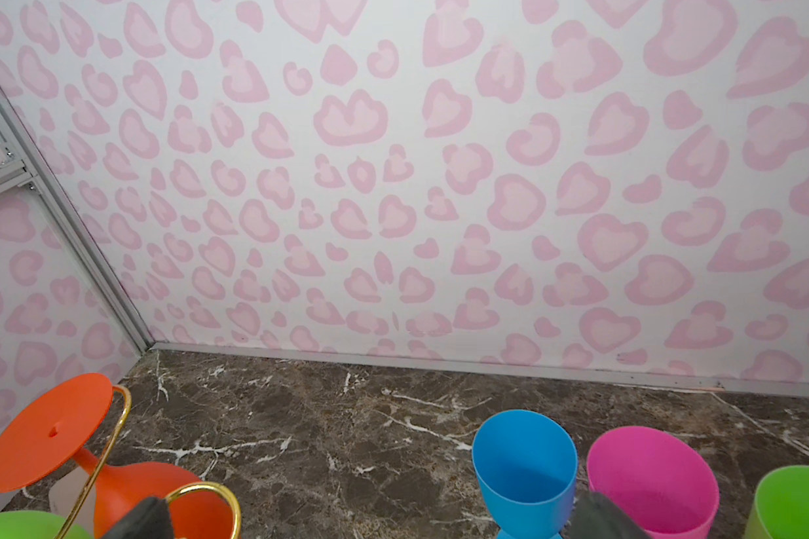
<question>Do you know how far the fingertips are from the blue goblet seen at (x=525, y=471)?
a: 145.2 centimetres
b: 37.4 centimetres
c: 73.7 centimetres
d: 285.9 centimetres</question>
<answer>b</answer>
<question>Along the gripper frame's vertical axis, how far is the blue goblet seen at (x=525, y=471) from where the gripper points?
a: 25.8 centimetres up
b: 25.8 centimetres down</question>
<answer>b</answer>
